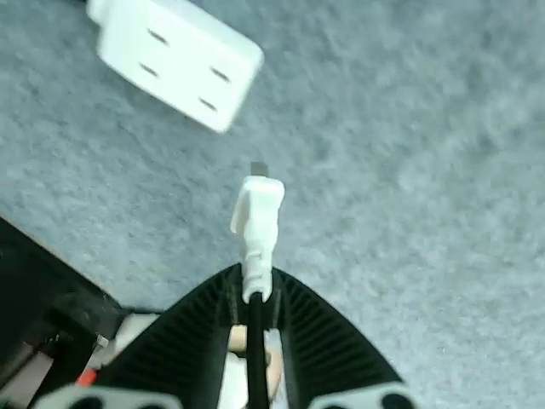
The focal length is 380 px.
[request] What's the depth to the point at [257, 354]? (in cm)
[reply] 9.6cm
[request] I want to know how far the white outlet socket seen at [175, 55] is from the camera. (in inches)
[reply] 4.9in
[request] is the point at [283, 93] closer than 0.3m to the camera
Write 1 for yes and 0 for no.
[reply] 1
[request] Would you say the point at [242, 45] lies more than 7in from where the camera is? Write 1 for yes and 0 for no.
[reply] 0
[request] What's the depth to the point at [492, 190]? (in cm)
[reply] 16.0cm
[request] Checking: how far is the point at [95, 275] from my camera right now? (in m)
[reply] 0.227m
